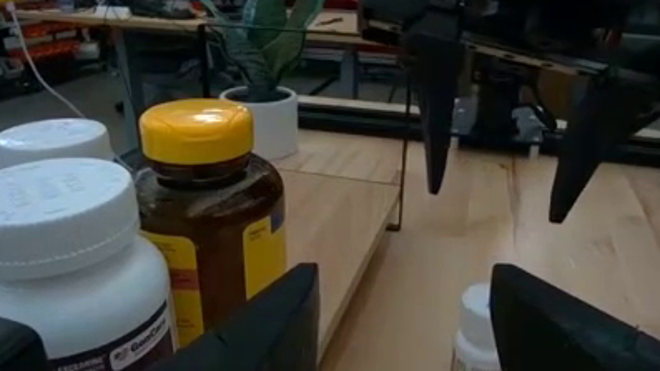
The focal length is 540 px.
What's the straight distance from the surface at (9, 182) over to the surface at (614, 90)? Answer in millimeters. 257mm
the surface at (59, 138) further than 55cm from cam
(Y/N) N
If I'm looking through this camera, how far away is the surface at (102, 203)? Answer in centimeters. 16.6cm
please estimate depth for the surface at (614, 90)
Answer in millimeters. 254mm
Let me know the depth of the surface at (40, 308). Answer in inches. 6.4in
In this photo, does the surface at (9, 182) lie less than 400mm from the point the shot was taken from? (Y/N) Y
